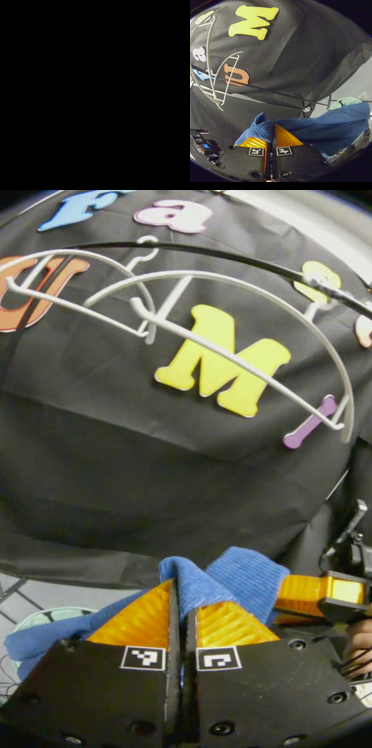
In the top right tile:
Of the spot at pixel (240, 65) and the spot at pixel (277, 80), the more distant from the viewpoint is the spot at pixel (277, 80).
The spot at pixel (291, 73) is at a depth of 66.7 centimeters.
As for the spot at pixel (297, 62) and the spot at pixel (264, 132), the farther away is the spot at pixel (297, 62).
Between the spot at pixel (327, 62) and the spot at pixel (252, 101), the one that comes first in depth is the spot at pixel (327, 62).
The direct distance between the spot at pixel (264, 132) and the spot at pixel (252, 101) works out to 98.2 centimeters.
